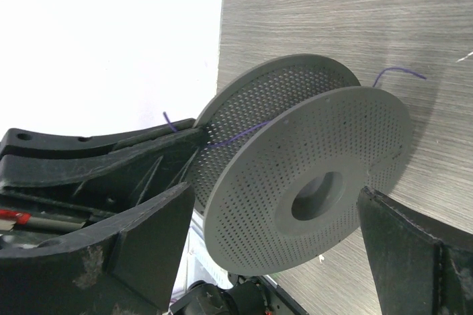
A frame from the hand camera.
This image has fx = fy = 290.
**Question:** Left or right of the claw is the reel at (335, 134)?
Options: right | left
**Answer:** right

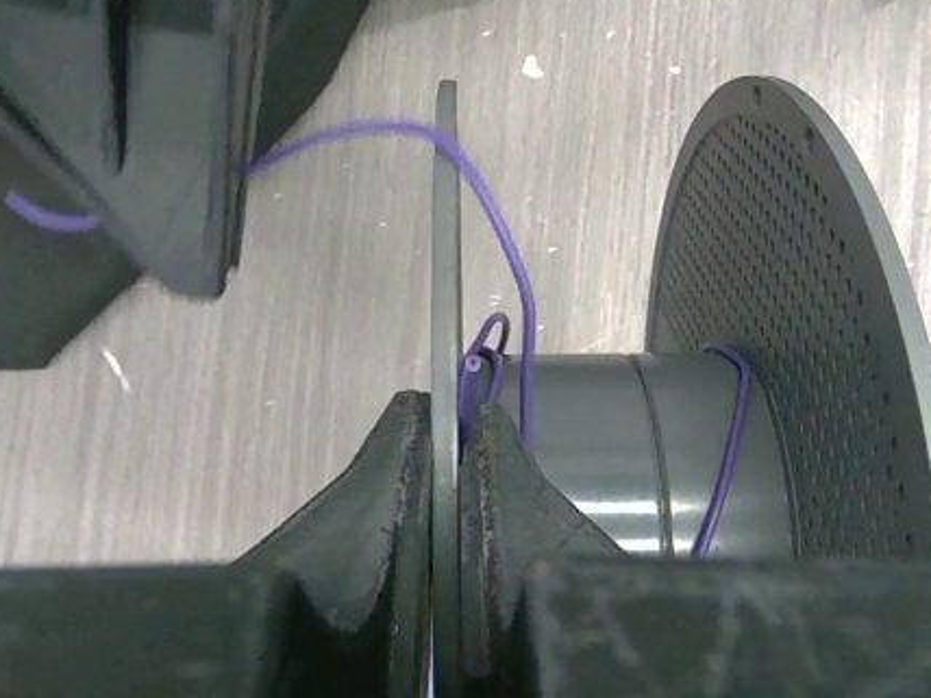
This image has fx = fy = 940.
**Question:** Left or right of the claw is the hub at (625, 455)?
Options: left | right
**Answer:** right

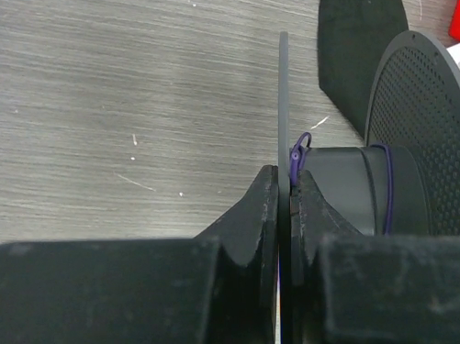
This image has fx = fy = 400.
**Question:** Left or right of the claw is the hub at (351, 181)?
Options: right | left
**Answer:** right

